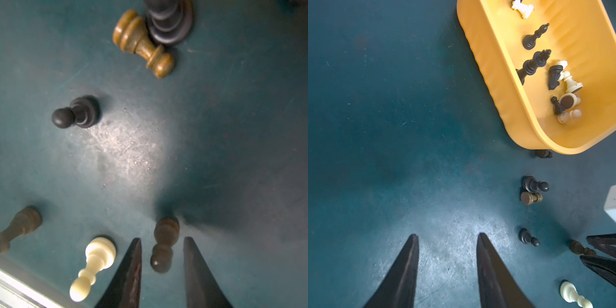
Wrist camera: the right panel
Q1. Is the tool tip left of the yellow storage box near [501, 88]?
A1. yes

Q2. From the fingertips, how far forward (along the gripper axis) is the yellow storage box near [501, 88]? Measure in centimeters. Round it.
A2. 15 centimeters

